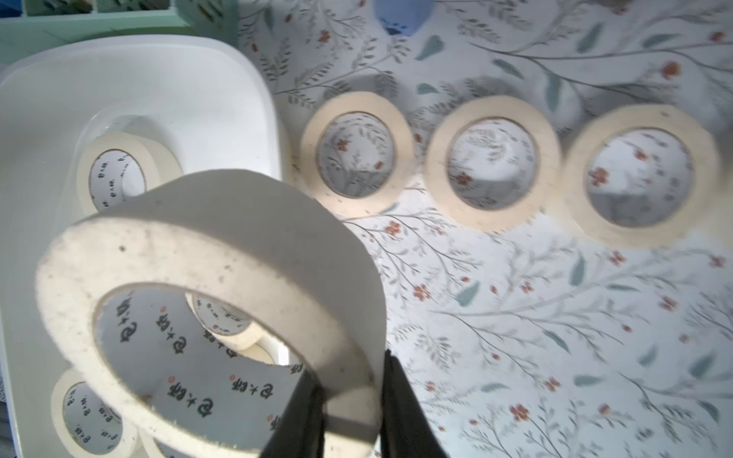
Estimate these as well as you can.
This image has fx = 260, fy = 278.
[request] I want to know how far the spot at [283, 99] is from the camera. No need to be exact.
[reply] approx. 30 cm
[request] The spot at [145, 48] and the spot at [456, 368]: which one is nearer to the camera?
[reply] the spot at [145, 48]
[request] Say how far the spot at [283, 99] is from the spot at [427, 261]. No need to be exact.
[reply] approx. 24 cm
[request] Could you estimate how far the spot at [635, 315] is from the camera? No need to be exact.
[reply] approx. 26 cm
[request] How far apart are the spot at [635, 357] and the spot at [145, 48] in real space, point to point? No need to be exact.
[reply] approx. 56 cm
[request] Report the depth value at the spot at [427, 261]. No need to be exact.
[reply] approx. 29 cm
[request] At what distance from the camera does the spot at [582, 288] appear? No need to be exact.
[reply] approx. 27 cm
